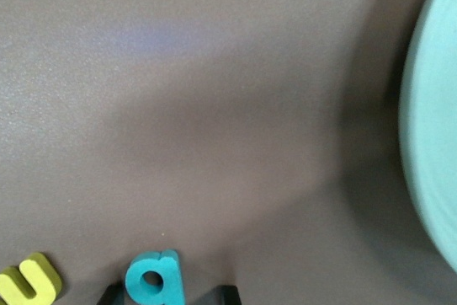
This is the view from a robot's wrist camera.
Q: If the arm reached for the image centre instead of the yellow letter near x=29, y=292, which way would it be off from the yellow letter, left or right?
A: right
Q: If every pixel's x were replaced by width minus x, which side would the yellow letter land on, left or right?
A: right
